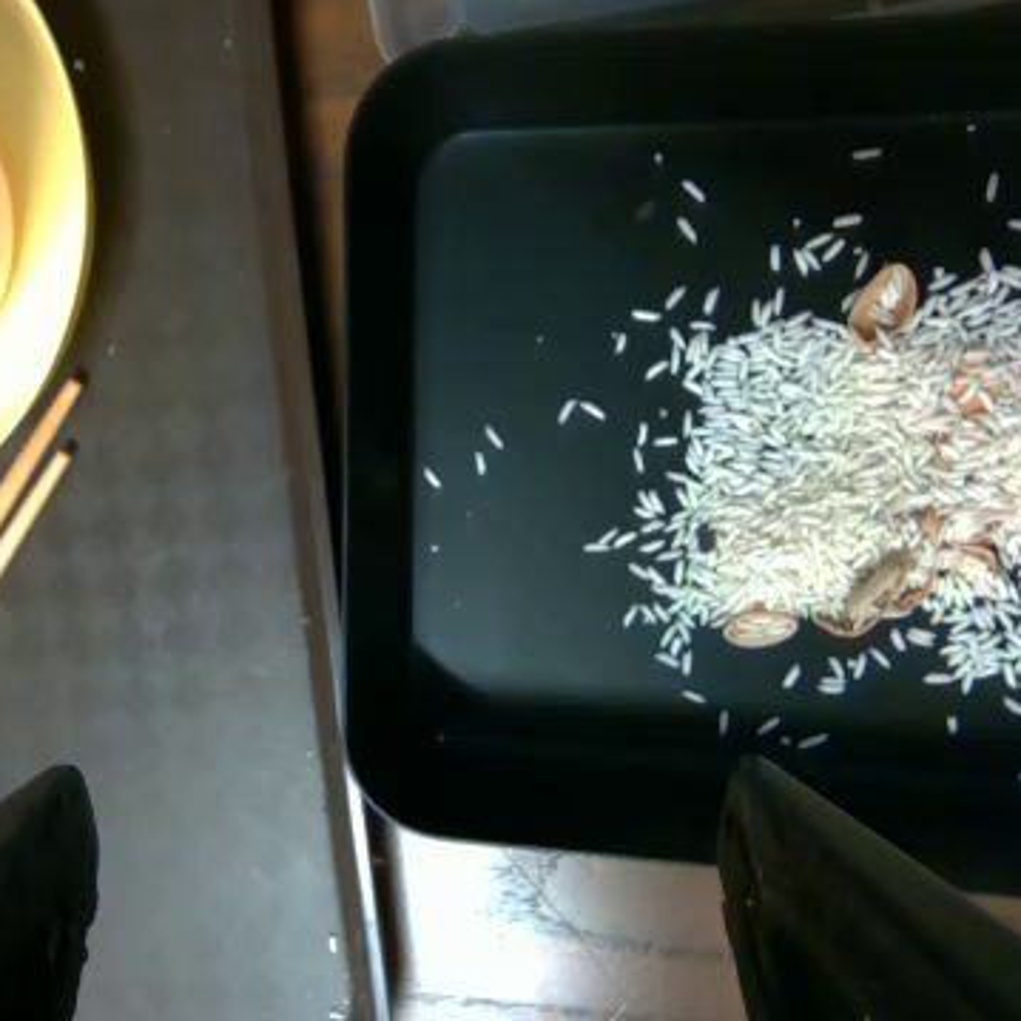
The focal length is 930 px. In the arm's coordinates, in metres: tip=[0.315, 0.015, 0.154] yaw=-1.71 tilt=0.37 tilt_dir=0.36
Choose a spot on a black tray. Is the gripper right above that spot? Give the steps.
Black tray: at (527, 738)
Where the gripper would land: (500, 572)
Gap right in the picture ≈ 0.009 m
Gap up in the picture ≈ -0.047 m
Picture right, in the arm's axes = (cos(yaw), sin(yaw)) = (cos(-1.71), sin(-1.71)) = (-0.139, -0.990)
Picture up, in the arm's axes = (-sin(yaw), cos(yaw)) = (0.990, -0.139)
Move = gap right · picture right + gap up · picture up = 0.009 · (-0.139, -0.990) + (-0.047) · (0.990, -0.139) = (-0.048, -0.002) m
Target = tip + move = (0.315, 0.015) + (-0.048, -0.002) = (0.267, 0.013) m
Length of the move = √((-0.048)² + (-0.002)²) = 0.048 m
Lined up (within 0.02 m)? 0.048 ≥ 0.02, so no
